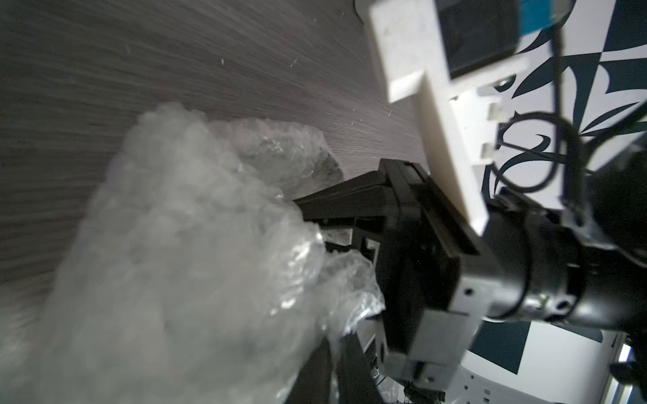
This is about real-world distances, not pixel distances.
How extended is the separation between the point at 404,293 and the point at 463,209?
0.040 meters

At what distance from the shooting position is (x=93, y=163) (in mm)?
91

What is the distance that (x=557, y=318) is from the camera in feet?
0.329

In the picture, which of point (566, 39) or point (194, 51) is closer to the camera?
point (194, 51)

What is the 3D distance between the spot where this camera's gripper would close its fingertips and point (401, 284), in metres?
0.036

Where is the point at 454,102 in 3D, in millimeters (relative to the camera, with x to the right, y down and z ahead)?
(52, -36, 93)

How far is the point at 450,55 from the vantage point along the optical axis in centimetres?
7.5

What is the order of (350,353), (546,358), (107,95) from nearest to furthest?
1. (350,353)
2. (107,95)
3. (546,358)

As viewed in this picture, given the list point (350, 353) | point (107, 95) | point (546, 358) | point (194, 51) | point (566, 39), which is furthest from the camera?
point (546, 358)

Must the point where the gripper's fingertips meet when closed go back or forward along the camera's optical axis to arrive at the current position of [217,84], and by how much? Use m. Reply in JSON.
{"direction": "forward", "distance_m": 0.030}

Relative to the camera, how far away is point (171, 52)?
10.6cm

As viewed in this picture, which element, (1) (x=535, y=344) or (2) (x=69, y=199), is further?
(1) (x=535, y=344)

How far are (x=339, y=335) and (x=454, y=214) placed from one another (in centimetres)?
6.0

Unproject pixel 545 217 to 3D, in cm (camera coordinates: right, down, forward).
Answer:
(10.1, 1.0, 10.4)

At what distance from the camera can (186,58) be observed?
4.37 inches

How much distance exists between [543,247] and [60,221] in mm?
194

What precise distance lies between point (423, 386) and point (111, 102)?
164mm

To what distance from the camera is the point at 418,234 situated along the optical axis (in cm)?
9.5

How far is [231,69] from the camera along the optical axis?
0.429ft

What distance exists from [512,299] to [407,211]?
5.9 centimetres

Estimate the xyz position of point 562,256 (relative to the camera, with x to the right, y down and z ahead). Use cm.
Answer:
(10.0, 2.4, 9.6)

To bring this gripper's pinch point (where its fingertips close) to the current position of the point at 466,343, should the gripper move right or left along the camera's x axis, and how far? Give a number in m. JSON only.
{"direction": "right", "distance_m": 0.048}

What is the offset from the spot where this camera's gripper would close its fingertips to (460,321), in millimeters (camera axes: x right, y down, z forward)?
(44, -12, -21)

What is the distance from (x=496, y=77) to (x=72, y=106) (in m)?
0.156

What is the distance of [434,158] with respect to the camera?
97mm

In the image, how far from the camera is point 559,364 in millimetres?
568

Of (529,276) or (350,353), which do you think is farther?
(529,276)
